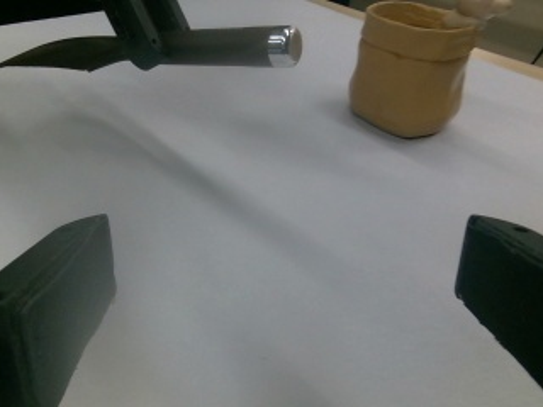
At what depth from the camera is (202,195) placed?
8.97 inches

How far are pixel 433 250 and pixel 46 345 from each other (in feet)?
0.63

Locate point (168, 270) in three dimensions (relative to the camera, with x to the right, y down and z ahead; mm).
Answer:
(-52, 34, 185)

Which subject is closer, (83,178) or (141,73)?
(83,178)

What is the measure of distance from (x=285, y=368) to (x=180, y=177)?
0.456 ft

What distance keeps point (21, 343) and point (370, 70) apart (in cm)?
27.5

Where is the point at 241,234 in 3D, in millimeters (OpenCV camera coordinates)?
(-17, 18, 206)

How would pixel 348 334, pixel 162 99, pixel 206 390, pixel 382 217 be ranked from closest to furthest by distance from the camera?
pixel 206 390
pixel 348 334
pixel 382 217
pixel 162 99

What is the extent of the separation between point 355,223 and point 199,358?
0.12m

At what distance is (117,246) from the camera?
195 millimetres

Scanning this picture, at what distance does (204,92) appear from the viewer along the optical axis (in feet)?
1.08

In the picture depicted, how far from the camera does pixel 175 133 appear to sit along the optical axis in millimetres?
279

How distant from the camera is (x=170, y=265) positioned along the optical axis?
187 mm

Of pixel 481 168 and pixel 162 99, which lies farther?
pixel 162 99

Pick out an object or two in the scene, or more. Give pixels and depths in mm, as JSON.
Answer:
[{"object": "handle", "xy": [231, 46], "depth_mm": 183}, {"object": "cup", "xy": [411, 72], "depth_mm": 255}]

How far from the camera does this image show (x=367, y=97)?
0.29 m

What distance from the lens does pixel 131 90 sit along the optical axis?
32.8cm

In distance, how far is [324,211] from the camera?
0.22m
